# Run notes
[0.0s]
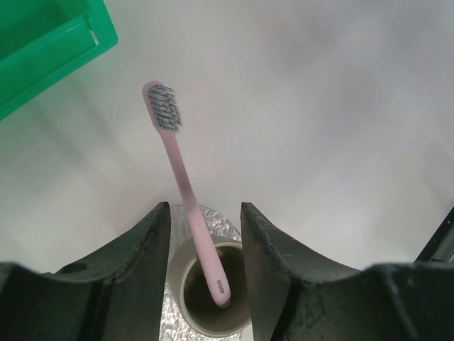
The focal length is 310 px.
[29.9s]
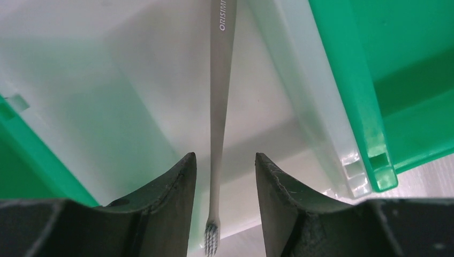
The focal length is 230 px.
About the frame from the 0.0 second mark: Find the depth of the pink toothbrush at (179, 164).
Around 15 cm

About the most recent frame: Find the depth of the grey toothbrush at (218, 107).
Around 15 cm

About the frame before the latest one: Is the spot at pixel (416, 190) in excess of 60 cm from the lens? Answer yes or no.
No

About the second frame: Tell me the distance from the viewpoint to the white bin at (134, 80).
Around 16 cm

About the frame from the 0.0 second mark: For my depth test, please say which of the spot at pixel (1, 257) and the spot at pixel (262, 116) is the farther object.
The spot at pixel (262, 116)

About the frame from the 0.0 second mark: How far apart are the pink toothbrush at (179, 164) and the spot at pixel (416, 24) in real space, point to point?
Around 37 cm

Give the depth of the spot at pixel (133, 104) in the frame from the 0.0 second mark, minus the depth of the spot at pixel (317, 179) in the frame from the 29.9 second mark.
5 cm

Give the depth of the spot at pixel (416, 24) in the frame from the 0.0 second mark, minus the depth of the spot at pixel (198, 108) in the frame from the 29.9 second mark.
21 cm

